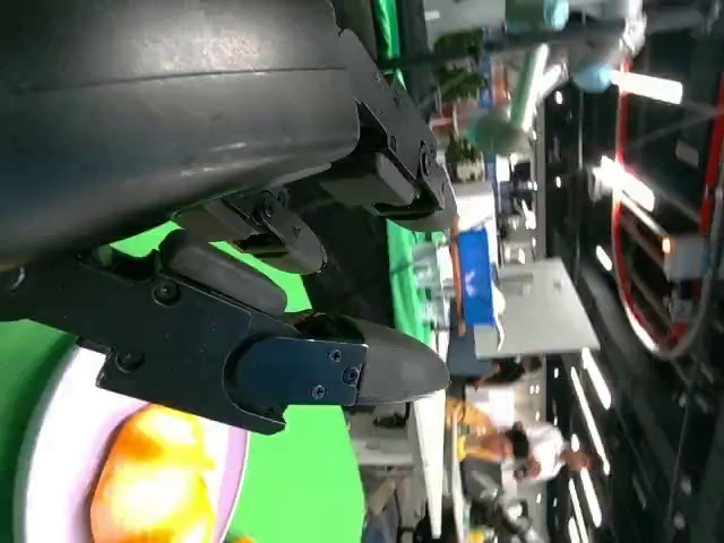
the plate at (x=51, y=424) observed depth: 20.0 cm
point (x=356, y=525) observed depth: 70.9 cm
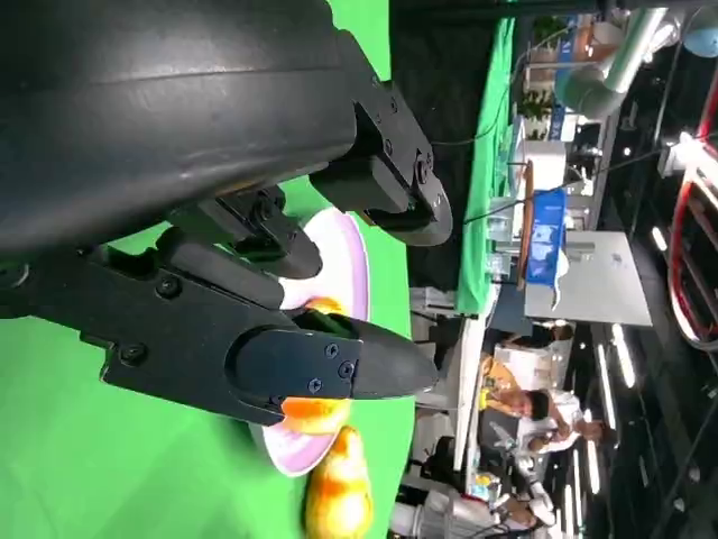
the outer bread at (x=338, y=499) observed depth: 37.0 cm
the plate at (x=349, y=264) observed depth: 40.1 cm
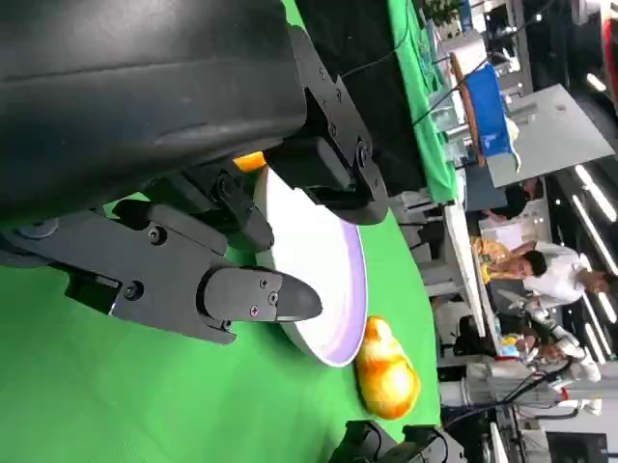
the plate at (x=323, y=265) observed depth: 36.5 cm
point (x=246, y=383) observed depth: 23.1 cm
